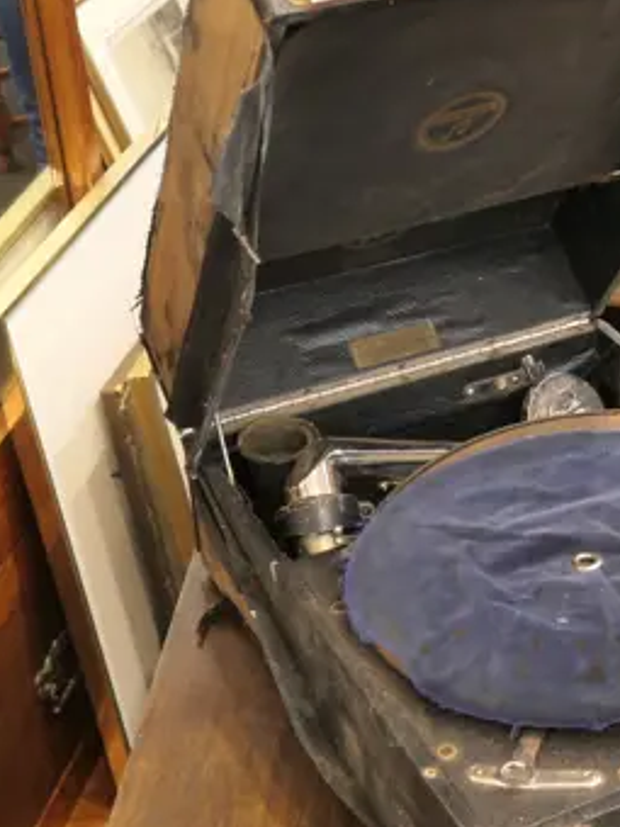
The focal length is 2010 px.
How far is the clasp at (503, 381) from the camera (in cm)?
125.3
